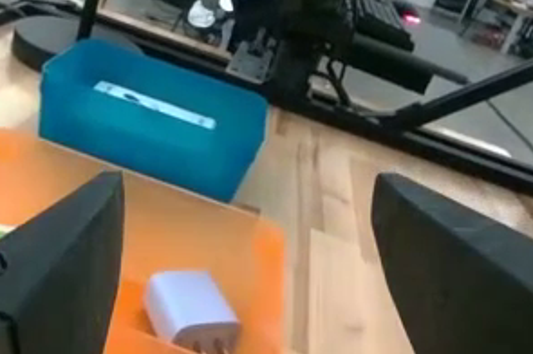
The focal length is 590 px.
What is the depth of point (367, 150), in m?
0.656
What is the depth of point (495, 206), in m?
0.643
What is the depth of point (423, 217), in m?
0.086
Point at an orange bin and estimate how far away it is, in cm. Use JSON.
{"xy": [9, 172], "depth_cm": 34.4}
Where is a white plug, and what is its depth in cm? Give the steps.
Pixel: (190, 315)
Edge pixels: (146, 292), (238, 325)
Span in the image = sqrt((238 - 146)**2 + (325 - 292)**2) = 98 px
True span ~ 5.0 cm
Depth = focal length * true span / span in the image = 590 * 5.0 / 98 = 30.1 cm
